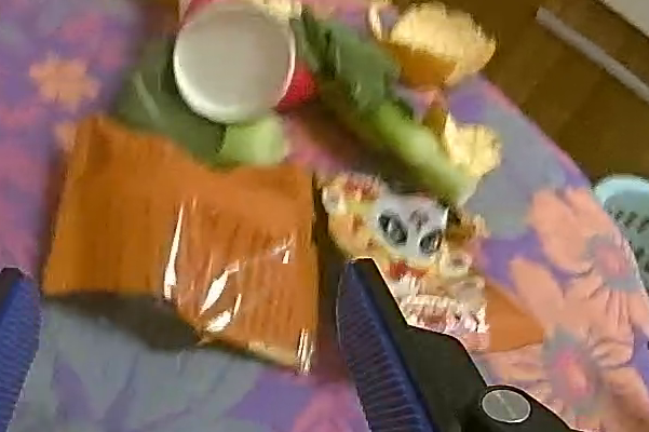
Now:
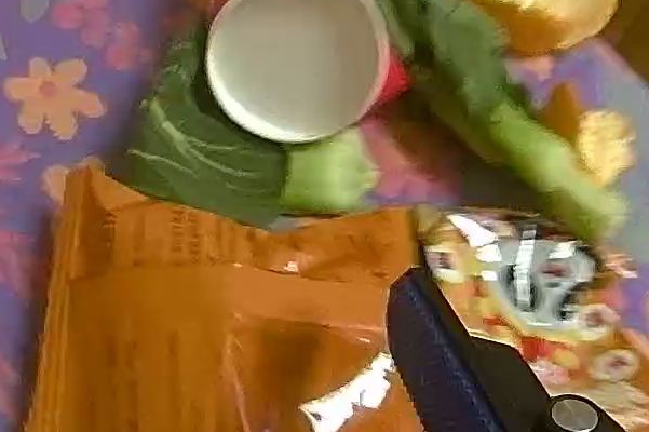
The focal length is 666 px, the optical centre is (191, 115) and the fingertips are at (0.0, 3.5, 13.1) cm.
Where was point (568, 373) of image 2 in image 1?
[426, 289]
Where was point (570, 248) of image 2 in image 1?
[431, 204]
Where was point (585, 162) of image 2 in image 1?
[449, 152]
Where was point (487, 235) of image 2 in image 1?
[368, 190]
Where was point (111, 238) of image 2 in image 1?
[108, 153]
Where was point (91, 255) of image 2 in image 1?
[94, 162]
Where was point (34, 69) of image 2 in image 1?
[49, 61]
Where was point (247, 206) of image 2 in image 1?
[196, 151]
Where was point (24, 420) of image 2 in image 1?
[42, 270]
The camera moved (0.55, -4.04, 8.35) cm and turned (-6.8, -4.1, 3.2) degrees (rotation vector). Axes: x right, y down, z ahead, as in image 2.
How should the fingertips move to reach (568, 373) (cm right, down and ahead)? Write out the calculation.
Same point in image 1: (426, 289)
Lens distortion: too large to triangulate
Depth ≈ 16.2 cm
Right of the camera ≈ 11.1 cm
Down from the camera ≈ 7.6 cm
Offset = (right, down, depth) - fingertips = (11.1, 7.6, 16.2) - (0.0, 3.5, 13.1) = (11.1, 4.1, 3.1) cm
Between the fingers? no
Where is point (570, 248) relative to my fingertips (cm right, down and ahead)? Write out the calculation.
Same point in image 1: (431, 204)
Lens distortion: too large to triangulate
Depth ≈ 17.5 cm
Right of the camera ≈ 11.5 cm
Down from the camera ≈ 4.0 cm
Offset = (right, down, depth) - fingertips = (11.5, 4.0, 17.5) - (0.0, 3.5, 13.1) = (11.5, 0.5, 4.4) cm
Between the fingers? no
